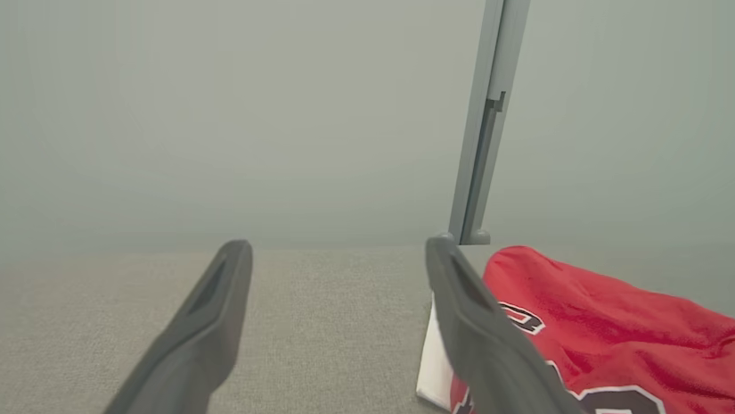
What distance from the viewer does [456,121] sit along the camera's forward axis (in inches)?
29.62

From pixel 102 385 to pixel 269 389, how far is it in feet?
0.372

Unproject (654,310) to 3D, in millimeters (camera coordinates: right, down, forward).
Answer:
(205, 74, 315)

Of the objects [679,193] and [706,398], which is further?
[679,193]

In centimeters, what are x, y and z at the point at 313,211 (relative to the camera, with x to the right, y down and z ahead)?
(-9.6, 0.7, 76.6)

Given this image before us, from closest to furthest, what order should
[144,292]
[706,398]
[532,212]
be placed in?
[706,398]
[144,292]
[532,212]

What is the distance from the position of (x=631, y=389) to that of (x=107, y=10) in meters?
0.720

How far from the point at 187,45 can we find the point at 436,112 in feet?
1.314

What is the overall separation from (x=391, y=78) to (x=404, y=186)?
0.187 metres

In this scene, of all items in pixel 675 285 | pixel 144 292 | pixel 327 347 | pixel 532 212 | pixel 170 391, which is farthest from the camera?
pixel 532 212

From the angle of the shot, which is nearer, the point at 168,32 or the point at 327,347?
the point at 327,347

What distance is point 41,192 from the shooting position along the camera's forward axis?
0.662 m

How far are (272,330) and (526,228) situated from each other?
2.166 ft

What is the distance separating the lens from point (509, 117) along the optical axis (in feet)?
2.544

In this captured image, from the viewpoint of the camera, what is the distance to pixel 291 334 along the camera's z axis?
34.3 centimetres

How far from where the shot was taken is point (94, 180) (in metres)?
0.671

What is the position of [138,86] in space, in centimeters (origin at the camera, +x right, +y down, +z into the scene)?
(-34.0, -18.0, 63.3)

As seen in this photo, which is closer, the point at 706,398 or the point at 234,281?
the point at 234,281

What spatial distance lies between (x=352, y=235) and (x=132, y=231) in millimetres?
379

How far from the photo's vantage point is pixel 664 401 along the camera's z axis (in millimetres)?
246

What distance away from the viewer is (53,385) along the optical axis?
11.02 inches

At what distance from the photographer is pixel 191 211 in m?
0.723

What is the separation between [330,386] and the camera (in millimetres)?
294
